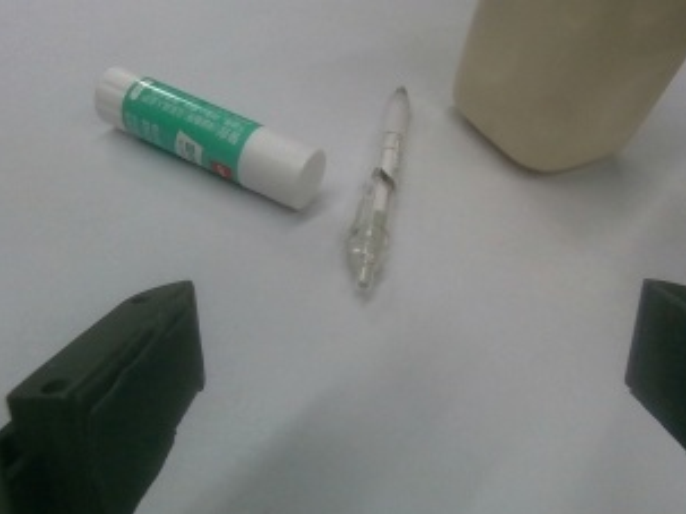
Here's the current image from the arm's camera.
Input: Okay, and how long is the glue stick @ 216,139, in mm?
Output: About 99 mm.
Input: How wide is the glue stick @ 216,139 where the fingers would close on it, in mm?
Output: The glue stick @ 216,139: about 23 mm.
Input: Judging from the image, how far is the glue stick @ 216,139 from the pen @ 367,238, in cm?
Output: About 7 cm apart.
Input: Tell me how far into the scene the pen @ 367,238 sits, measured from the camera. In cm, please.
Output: Estimated at 19 cm.
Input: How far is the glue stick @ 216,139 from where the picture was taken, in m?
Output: It's roughly 0.19 m from the lens.
